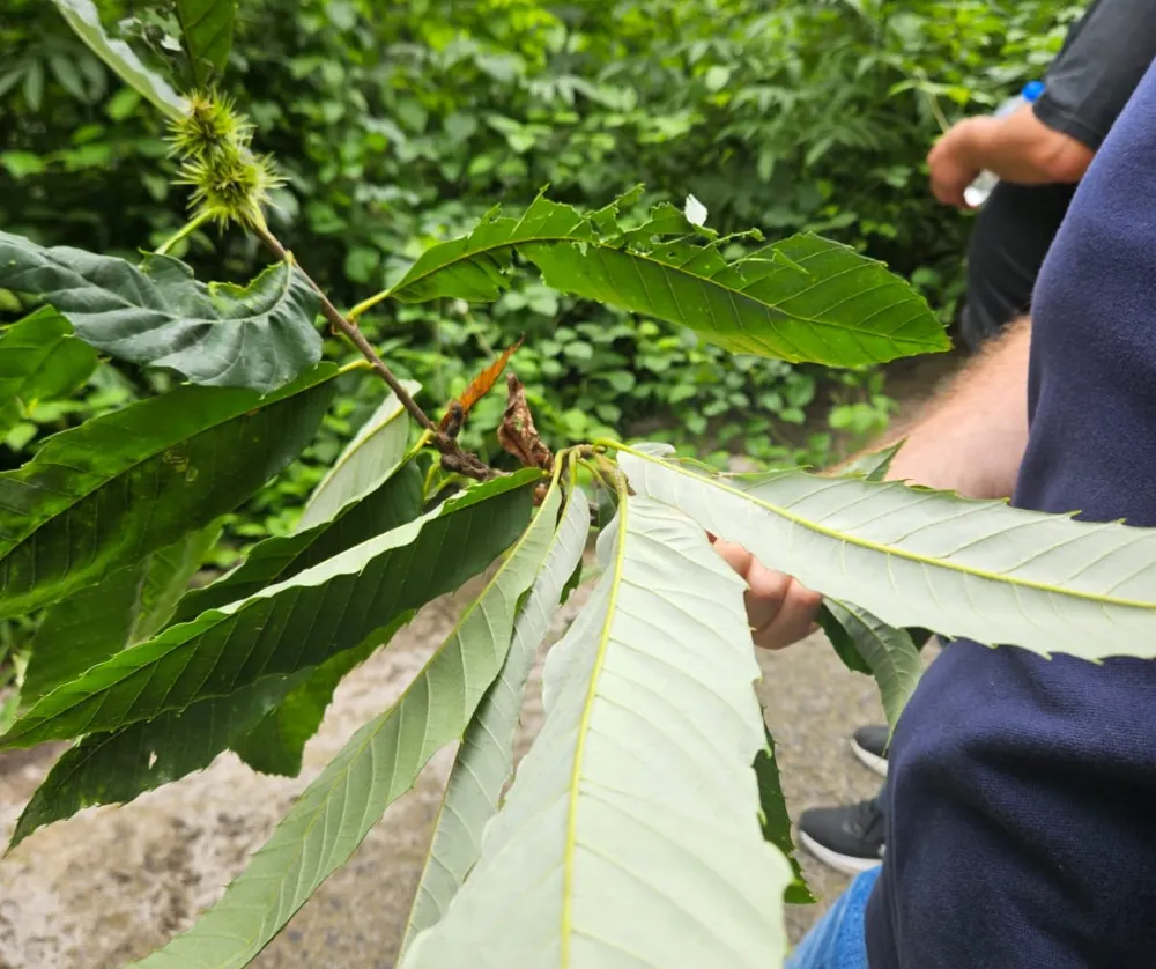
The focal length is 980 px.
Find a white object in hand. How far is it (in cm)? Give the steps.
Position in the image: (990, 177)
Edges: (971, 206), (1031, 81)
Apparent size = √((1031 − 971)² + (206 − 81)²) = 139 px
True size ≈ 25.1 cm
Distance from the camera = focal length × true size ÷ apparent size = 980 × 25.1 ÷ 139 = 177.0 cm
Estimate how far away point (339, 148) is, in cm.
228.7
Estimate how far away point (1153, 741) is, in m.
0.679
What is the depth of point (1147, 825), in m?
0.703
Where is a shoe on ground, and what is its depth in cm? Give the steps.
Position in the image: (844, 835)
Edges: (797, 829), (882, 840)
Apparent size = √((882 − 797)² + (840 − 829)²) = 86 px
True size ≈ 14.2 cm
Distance from the camera = focal length × true size ÷ apparent size = 980 × 14.2 ÷ 86 = 161.8 cm
